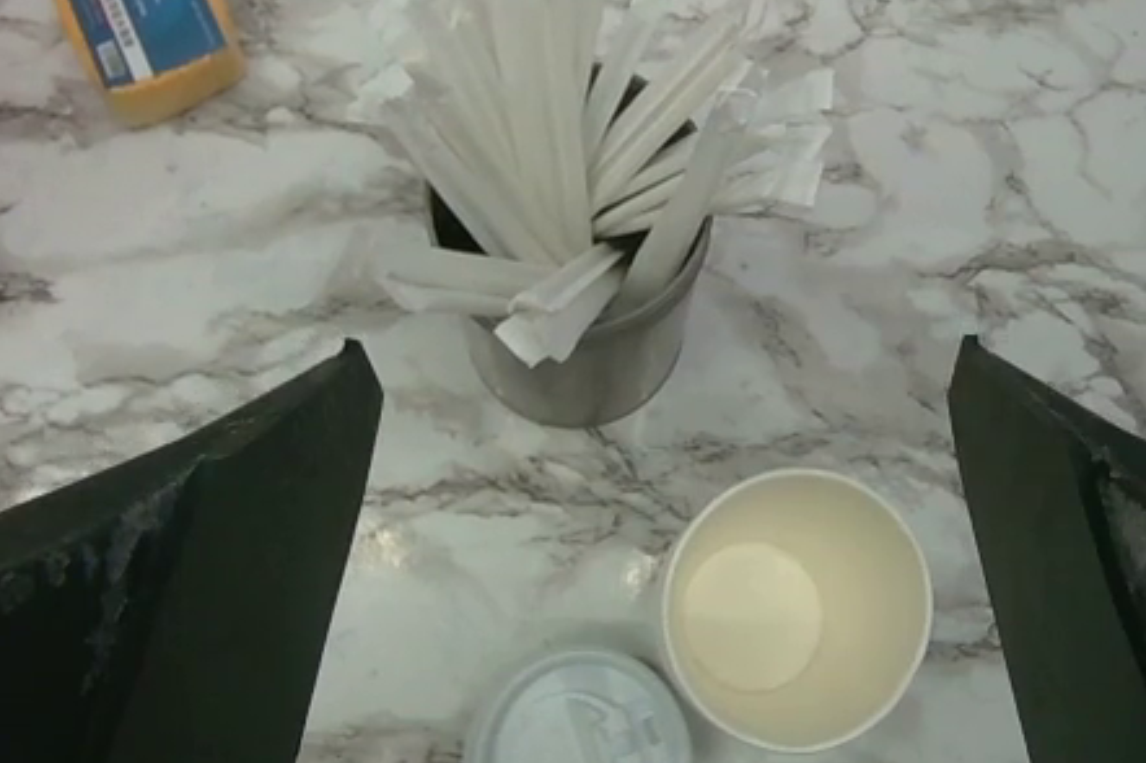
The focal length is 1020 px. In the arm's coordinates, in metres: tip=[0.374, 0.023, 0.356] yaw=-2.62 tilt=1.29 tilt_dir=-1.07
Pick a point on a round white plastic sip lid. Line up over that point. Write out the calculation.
Round white plastic sip lid: pixel (576, 748)
Spot straight below the gripper: (615, 593)
Error right in the image ~ -0.014 m
Error up in the image ~ -0.063 m
Image right, in the arm's axes = (cos(yaw), sin(yaw)) = (cos(-2.62), sin(-2.62)) = (-0.867, -0.498)
Image up, in the arm's axes = (-sin(yaw), cos(yaw)) = (0.498, -0.867)
Move = error right * image right + error up * image up = -0.014 * (-0.867, -0.498) + (-0.063) * (0.498, -0.867) = (-0.019, 0.062) m
Target = tip + move = (0.374, 0.023) + (-0.019, 0.062) = (0.355, 0.085) m
Length of the move = sqrt((-0.019)**2 + 0.062**2) = 0.065 m
Already lined up (within 0.02 m)? 0.065 >= 0.02, so no
